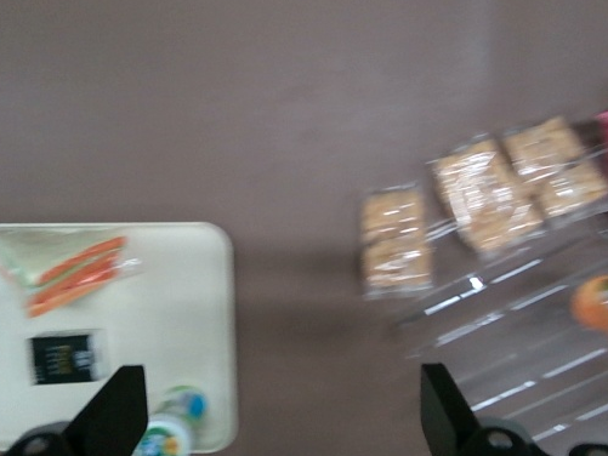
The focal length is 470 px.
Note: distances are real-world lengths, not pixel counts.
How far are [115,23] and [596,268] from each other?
1.946 ft

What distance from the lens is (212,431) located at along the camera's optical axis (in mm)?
551

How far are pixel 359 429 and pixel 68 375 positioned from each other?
0.331m

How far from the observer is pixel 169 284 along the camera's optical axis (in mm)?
535

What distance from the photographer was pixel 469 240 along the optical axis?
470mm

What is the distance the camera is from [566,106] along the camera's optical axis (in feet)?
1.594

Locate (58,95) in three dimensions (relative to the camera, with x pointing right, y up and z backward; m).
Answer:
(-0.274, 0.149, -0.521)

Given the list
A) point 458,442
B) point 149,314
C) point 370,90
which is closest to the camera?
point 458,442

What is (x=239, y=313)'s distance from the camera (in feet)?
1.759

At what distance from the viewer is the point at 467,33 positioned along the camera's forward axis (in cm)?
48.4

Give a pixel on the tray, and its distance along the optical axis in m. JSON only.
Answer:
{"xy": [166, 294], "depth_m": 0.537}

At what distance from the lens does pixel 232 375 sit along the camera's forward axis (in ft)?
1.779

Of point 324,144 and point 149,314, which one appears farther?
point 149,314

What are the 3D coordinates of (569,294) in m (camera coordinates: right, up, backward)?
(0.294, -0.073, -0.509)

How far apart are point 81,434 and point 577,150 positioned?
0.490 meters

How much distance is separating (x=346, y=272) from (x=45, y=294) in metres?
0.302

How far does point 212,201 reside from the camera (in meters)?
0.523
